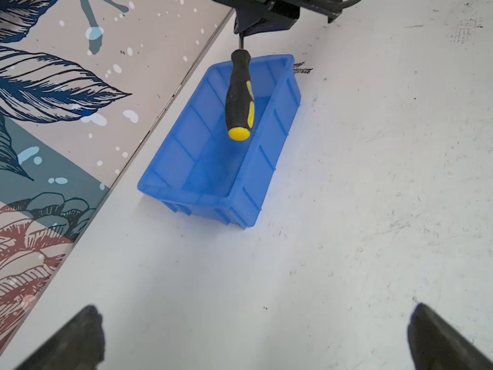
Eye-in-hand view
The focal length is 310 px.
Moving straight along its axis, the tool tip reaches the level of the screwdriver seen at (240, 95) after 18.9 cm.
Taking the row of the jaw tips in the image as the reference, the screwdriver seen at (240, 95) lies above it.
